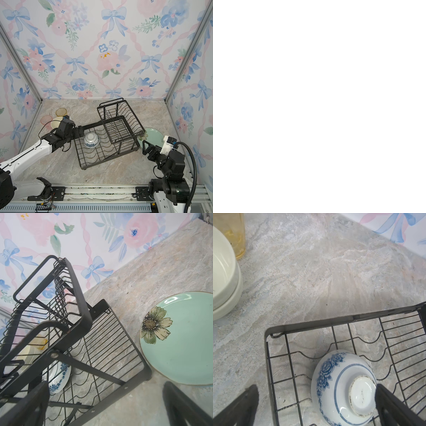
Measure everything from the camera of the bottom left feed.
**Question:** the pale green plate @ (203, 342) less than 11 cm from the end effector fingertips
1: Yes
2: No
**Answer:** 2

